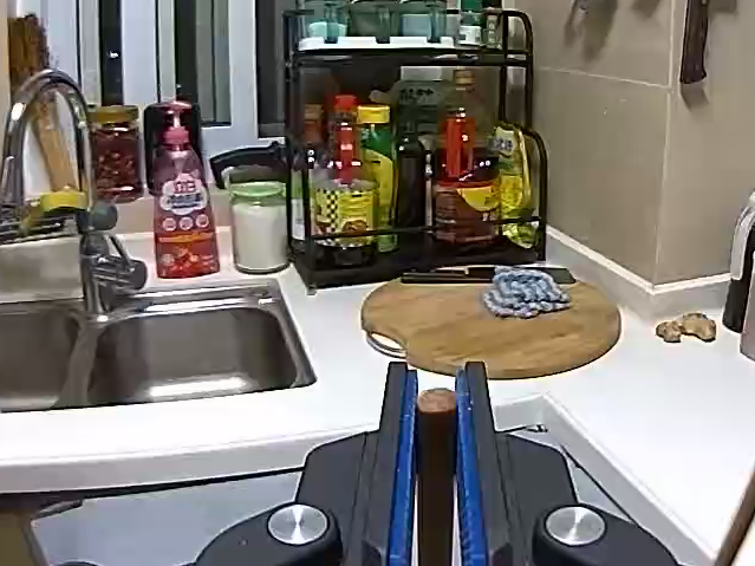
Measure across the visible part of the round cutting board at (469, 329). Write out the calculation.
Actual size ≈ 33.2 cm
Edges: (365, 329), (619, 331)
Apparent size = √((619 − 365)² + (331 − 329)²) = 254 px
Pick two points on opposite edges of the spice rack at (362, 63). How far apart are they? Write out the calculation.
Actual size ≈ 42.5 cm
Edges: (284, 148), (544, 145)
Apparent size = √((544 − 284)² + (148 − 145)²) = 260 px
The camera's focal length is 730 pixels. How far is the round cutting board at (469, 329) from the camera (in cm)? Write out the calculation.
Distance = focal length × actual size / apparent size = 730 × 33.2 / 254 = 95.4 cm
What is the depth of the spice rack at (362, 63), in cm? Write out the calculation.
Distance = focal length × actual size / apparent size = 730 × 42.5 / 260 = 119.3 cm
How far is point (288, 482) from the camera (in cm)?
69.1
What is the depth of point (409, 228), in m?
1.203
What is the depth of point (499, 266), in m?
1.066
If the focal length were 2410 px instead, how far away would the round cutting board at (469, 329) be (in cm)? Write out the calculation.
Distance = focal length × actual size / apparent size = 2410 × 33.2 / 254 = 315.0 cm
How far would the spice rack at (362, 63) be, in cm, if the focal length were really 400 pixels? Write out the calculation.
Distance = focal length × actual size / apparent size = 400 × 42.5 / 260 = 65.4 cm
